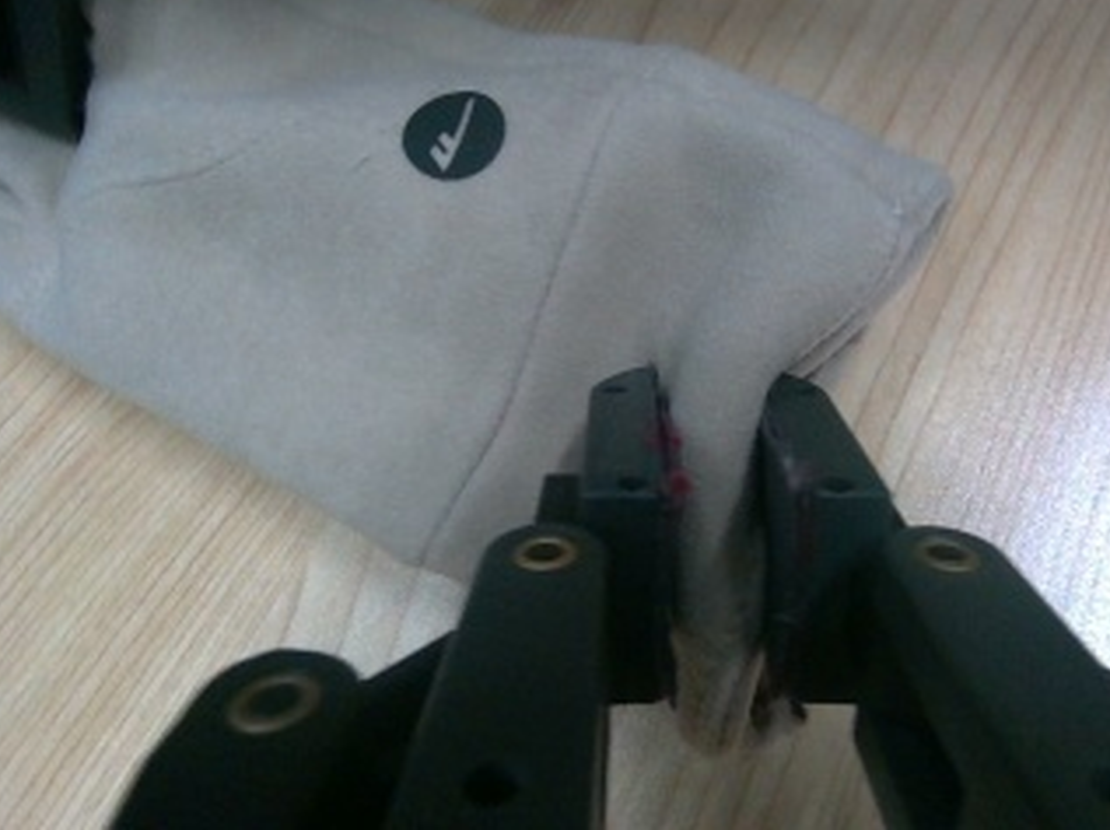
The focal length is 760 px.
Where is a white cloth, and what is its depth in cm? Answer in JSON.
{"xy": [369, 313], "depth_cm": 13.3}
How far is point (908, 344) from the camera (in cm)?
11.8
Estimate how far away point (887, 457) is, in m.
0.113
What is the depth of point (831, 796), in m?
0.099
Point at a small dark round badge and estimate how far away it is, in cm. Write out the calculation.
Position in the image: (456, 124)
Opposite edges: (404, 136), (502, 136)
Size in the image = 502 - 404 = 98 px
True size ≈ 1.9 cm
Distance from the camera = focal length * true size / size in the image = 760 * 1.9 / 98 = 14.7 cm
